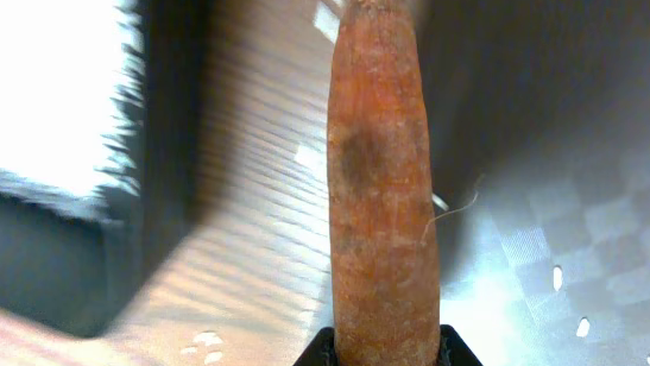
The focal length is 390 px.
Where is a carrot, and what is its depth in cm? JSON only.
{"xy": [384, 253], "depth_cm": 7.2}
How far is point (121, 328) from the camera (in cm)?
17.4
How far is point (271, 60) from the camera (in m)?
0.111
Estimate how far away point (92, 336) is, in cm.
11.4
